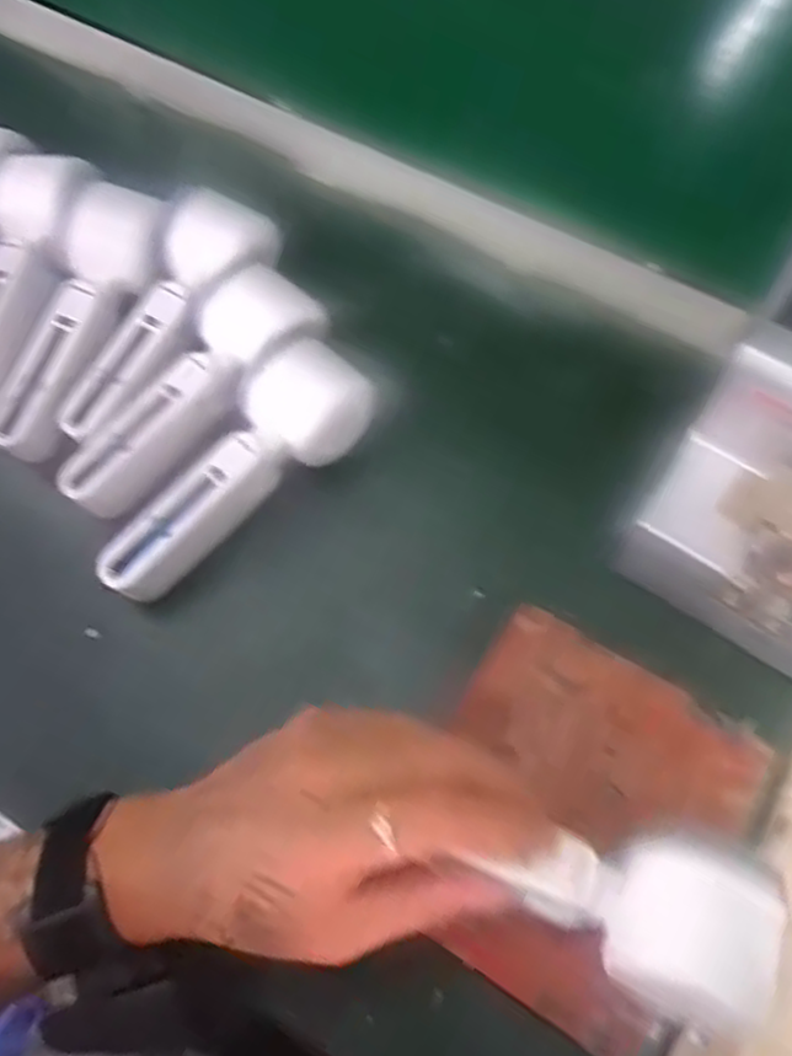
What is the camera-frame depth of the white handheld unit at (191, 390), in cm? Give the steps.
Edges: (69, 498), (296, 284)
Real size across the view ≈ 17.2 cm
Size in pixels = √((296 − 69)² + (498 − 284)²) = 312 px
Focal length ≈ 880 px
Depth = focal length × real size ÷ size in pixels = 880 × 17.2 ÷ 312 = 48.5 cm
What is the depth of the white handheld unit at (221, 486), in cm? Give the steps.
Edges: (345, 357), (134, 601)
Real size across the view ≈ 17.0 cm
Size in pixels = √((345 − 134)² + (601 − 357)²) = 323 px
Depth = focal length × real size ÷ size in pixels = 880 × 17.0 ÷ 323 = 46.3 cm
